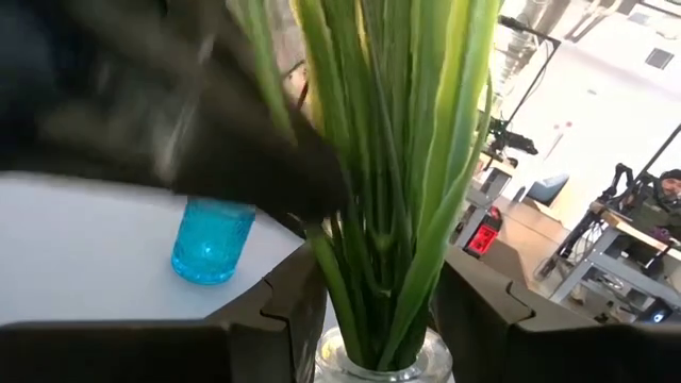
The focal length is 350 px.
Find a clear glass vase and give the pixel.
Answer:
(400, 376)

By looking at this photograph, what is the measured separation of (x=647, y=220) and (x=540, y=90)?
1.619m

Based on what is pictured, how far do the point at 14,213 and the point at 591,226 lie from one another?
12.736 feet

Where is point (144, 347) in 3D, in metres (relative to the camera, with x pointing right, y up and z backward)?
(-0.020, -0.016, -0.035)

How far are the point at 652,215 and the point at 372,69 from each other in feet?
12.479

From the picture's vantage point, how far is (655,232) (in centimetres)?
271.0

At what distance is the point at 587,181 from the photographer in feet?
12.069

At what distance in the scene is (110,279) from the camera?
0.289 meters

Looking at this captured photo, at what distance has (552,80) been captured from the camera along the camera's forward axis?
3636mm

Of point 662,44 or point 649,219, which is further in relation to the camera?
point 662,44

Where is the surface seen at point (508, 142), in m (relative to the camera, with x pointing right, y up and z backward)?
(1.541, 0.481, -3.264)

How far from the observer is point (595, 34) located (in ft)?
11.470

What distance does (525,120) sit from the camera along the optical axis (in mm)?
3757

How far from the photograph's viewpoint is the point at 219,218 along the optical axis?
30.6 cm

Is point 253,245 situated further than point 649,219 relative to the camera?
No

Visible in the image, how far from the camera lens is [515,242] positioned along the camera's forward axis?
3770mm

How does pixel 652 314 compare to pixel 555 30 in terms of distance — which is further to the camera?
pixel 555 30

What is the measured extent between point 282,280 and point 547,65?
14.307 feet
